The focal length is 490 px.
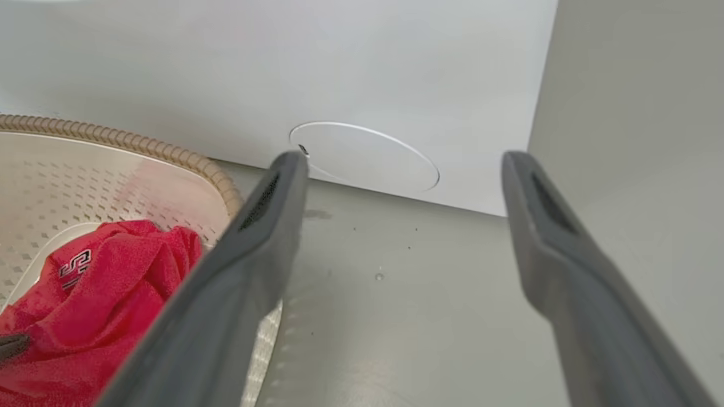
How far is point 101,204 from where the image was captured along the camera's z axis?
448 mm

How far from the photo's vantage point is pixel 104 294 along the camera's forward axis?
14.48 inches

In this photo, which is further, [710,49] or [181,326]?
[710,49]

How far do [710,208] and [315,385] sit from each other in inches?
13.80

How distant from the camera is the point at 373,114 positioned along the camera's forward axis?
0.986ft

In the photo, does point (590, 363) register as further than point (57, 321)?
No

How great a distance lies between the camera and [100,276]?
37.2cm

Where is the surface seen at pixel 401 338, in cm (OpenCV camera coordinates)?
(3.1, 10.5, 40.1)

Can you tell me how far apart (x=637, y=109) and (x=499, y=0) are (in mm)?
325

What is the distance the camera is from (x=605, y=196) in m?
0.412

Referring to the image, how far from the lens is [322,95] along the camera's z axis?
29.7 cm

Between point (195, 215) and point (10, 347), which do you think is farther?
point (195, 215)

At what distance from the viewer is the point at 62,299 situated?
1.219ft

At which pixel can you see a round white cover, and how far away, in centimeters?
(368, 156), 35.8 centimeters

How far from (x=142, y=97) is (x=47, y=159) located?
0.092 m

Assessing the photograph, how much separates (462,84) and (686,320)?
269mm

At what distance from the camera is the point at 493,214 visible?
1.383 ft

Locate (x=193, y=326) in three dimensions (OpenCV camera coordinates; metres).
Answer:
(-0.023, 0.017, 0.072)
